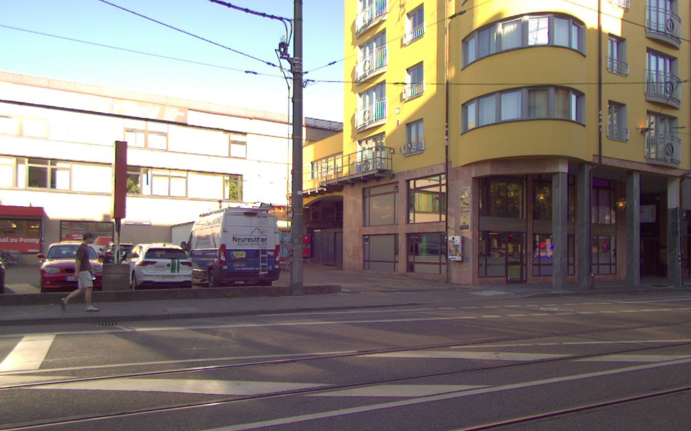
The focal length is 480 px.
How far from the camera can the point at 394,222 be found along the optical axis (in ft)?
83.4

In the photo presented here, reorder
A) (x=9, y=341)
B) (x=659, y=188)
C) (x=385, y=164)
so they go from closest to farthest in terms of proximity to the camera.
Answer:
(x=9, y=341)
(x=385, y=164)
(x=659, y=188)

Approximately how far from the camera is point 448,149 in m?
22.1

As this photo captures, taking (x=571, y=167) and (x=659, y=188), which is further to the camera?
(x=659, y=188)

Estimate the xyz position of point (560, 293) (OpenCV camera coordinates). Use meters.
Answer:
(8.28, 2.92, 19.32)

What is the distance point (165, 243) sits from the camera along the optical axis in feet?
102

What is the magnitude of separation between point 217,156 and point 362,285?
16458 millimetres

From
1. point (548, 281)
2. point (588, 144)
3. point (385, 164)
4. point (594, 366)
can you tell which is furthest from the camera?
point (385, 164)

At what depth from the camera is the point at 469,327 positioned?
38.7ft

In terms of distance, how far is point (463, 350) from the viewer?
29.1 ft

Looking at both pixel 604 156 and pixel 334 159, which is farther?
pixel 334 159

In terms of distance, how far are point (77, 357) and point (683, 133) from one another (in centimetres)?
2768

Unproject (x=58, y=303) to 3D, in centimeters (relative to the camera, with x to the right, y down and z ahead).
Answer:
(-784, 230, 1240)

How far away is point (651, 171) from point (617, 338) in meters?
16.4

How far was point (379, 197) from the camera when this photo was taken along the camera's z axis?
2653 centimetres

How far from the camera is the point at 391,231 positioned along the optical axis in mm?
25303

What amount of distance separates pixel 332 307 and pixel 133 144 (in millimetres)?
21802

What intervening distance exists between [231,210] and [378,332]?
2491 centimetres

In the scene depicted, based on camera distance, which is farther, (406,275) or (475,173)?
(406,275)

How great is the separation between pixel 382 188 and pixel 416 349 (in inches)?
688

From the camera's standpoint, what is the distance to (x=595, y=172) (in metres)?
23.6

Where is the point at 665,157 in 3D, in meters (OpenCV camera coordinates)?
(14.60, -2.52, 23.56)

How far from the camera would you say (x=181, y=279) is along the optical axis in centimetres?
1384
